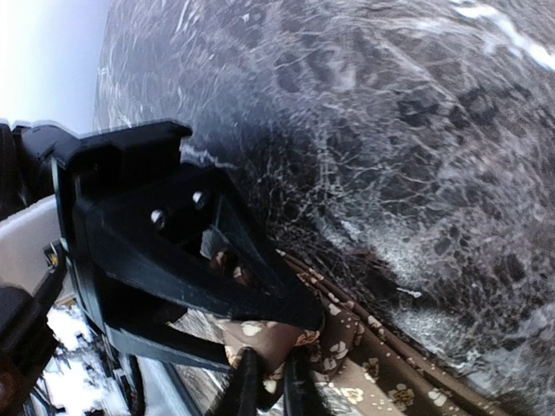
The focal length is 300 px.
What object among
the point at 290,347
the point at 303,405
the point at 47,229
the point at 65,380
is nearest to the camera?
the point at 303,405

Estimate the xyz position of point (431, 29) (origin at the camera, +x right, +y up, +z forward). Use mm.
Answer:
(47, 52, 67)

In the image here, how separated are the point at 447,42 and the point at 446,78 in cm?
1.1

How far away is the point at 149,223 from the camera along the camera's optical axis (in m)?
0.090

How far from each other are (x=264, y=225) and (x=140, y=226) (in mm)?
61

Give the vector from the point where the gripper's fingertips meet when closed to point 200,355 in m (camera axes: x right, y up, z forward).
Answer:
(-0.027, -0.005, 0.009)

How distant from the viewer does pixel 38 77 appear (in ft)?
1.485

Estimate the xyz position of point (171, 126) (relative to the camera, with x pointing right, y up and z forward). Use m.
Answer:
(-0.043, 0.036, 0.122)

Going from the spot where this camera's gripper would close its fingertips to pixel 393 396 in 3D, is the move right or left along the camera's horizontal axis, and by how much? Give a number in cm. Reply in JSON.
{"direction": "right", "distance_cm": 4.1}

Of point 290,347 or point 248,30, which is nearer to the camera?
point 290,347

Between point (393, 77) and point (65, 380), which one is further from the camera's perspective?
point (65, 380)

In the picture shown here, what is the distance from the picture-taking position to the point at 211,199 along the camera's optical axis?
0.386ft

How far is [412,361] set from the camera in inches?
3.16

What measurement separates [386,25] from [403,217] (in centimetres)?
6.1

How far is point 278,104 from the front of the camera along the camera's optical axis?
119 mm

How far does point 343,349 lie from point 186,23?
217 millimetres

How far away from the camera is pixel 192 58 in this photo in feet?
0.568

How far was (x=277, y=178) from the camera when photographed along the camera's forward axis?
0.125m

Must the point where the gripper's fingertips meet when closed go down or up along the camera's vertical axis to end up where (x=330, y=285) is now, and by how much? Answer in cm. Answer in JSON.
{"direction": "up", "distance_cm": 2.3}

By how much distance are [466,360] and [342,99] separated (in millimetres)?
95

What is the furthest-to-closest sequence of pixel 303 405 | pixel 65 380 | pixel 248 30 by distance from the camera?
pixel 65 380, pixel 248 30, pixel 303 405

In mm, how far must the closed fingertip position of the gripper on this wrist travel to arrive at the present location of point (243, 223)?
52

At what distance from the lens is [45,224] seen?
4.19 inches

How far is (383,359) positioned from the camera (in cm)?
8.6

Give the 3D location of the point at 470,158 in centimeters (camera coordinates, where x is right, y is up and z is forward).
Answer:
(5.4, 1.3, 6.6)

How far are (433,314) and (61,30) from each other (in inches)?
27.88

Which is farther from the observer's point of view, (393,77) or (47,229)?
(47,229)
